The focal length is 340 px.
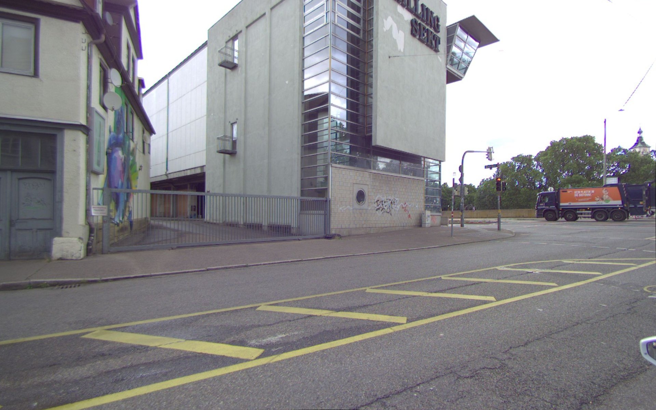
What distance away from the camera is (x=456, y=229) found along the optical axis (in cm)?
1962

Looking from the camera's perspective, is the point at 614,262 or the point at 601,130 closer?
the point at 614,262

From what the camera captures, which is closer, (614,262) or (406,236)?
(614,262)

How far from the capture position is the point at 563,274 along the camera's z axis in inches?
287

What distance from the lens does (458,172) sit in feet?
86.2

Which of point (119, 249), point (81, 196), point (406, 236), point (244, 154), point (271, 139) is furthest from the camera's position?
point (244, 154)

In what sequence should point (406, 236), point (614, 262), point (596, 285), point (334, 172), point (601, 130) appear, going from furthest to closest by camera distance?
point (601, 130), point (334, 172), point (406, 236), point (614, 262), point (596, 285)

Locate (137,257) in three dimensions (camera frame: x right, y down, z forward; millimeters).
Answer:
(-5540, 1391, 9668)

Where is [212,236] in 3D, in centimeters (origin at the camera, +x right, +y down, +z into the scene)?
(-541, 128, 1545)

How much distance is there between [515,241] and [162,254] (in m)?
13.2

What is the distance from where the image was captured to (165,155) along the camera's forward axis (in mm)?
38379

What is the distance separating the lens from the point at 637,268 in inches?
312

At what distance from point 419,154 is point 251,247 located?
14.5 metres

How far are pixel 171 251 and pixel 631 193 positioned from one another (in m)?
40.1

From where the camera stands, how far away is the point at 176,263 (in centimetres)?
901

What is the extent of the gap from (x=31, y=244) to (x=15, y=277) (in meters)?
3.06

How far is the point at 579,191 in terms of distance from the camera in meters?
34.9

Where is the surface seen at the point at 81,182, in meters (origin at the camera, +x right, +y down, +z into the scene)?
(-7.32, -0.71, 9.89)

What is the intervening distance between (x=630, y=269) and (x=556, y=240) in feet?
21.6

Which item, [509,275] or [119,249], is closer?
[509,275]

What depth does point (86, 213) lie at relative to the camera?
10060mm

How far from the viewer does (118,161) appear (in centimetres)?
1469

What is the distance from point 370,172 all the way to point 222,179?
11.9 meters
